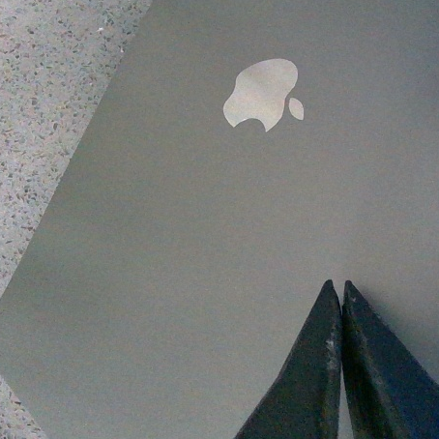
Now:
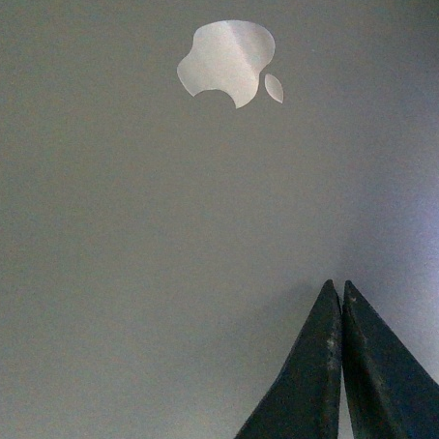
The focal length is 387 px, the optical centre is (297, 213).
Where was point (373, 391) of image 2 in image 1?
on the gripper
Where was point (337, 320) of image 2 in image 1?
on the gripper
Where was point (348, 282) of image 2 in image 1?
on the gripper
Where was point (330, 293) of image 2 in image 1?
on the gripper
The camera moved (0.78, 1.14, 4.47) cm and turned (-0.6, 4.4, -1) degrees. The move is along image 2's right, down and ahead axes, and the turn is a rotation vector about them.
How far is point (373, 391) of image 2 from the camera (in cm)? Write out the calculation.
In image 1: it moves with the camera, so can't triangulate
Estimated depth ≈ 6.6 cm
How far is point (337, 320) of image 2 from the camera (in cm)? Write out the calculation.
In image 1: it moves with the camera, so can't triangulate
Estimated depth ≈ 8.1 cm
